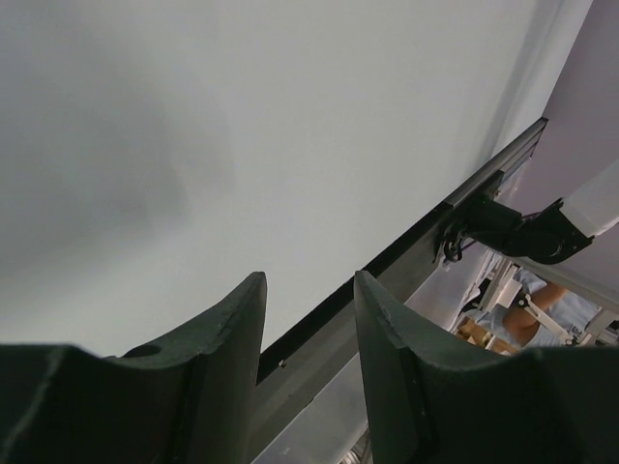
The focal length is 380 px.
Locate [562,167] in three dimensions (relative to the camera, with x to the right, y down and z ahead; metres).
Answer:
(0.488, -0.132, 0.732)

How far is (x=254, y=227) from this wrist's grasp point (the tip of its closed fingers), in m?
0.07

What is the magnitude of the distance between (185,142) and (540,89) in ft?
1.96

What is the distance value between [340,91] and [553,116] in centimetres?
67.0

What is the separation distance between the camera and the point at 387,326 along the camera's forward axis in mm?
92

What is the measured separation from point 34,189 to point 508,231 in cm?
52.2

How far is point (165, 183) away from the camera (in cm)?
15.4

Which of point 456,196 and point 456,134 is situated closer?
point 456,134

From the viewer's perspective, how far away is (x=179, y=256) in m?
0.18

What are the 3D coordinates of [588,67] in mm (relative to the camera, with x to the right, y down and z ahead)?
(464, -283, 630)

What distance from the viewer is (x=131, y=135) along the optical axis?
134 millimetres

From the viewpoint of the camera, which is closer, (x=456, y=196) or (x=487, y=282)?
(x=456, y=196)

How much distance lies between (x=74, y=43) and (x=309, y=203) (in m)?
0.15

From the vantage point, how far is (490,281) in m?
1.48

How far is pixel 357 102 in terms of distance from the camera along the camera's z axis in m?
0.23

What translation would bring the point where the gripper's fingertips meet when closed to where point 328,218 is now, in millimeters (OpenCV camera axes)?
(13, -29, 118)

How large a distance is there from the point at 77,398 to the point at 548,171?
883 mm

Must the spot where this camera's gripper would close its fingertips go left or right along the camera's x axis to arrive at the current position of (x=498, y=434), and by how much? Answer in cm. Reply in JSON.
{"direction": "right", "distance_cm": 2.3}

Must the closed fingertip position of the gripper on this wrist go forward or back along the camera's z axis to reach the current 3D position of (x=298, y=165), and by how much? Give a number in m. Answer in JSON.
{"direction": "forward", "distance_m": 0.065}

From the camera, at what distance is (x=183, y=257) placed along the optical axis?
0.18 metres

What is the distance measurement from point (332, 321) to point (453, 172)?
22.3 cm

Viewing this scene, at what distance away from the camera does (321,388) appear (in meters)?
0.43

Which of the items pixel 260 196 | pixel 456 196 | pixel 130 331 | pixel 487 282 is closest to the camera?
pixel 130 331

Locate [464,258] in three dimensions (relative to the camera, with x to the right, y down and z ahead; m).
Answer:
(0.296, 0.046, 0.735)

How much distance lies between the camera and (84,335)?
0.520ft

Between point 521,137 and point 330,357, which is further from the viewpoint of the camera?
point 521,137

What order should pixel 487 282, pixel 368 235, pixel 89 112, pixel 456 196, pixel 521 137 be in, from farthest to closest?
pixel 487 282
pixel 521 137
pixel 456 196
pixel 368 235
pixel 89 112
